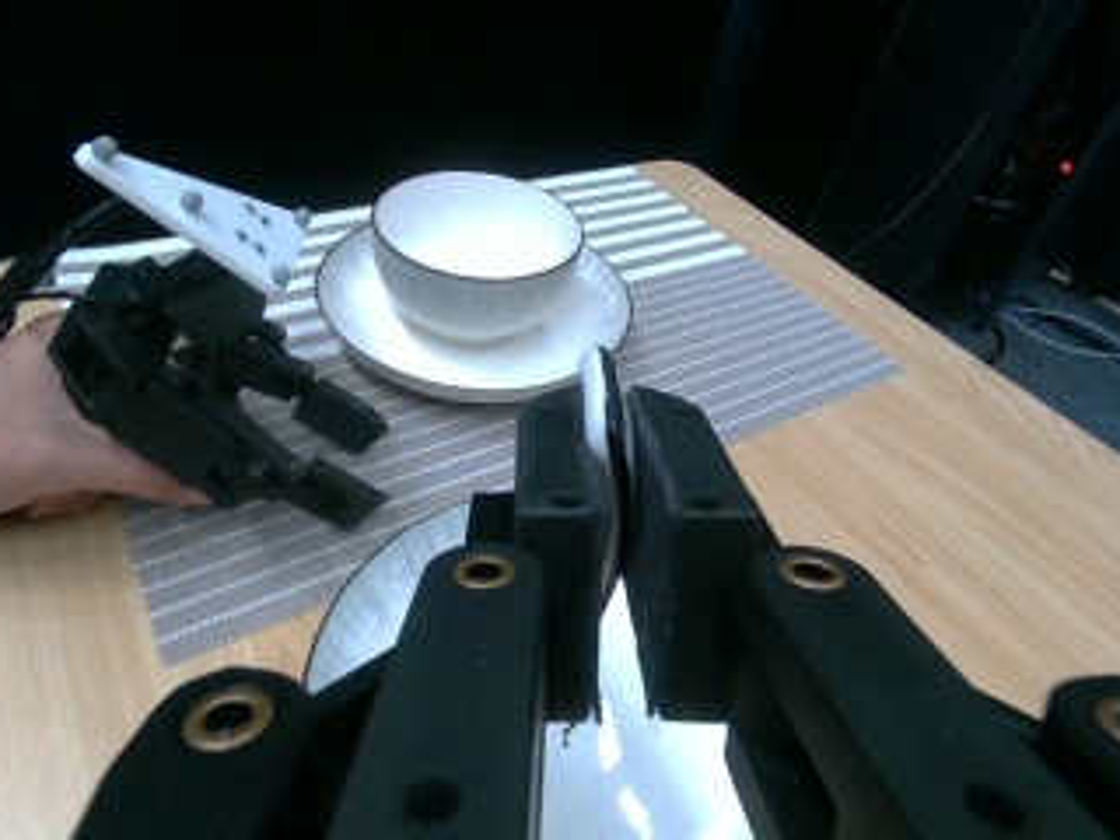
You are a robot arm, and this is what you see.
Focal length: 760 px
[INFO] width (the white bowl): 10.7 centimeters.
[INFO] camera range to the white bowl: 45.0 centimeters.
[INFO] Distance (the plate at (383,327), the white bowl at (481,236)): 7.9 centimeters.
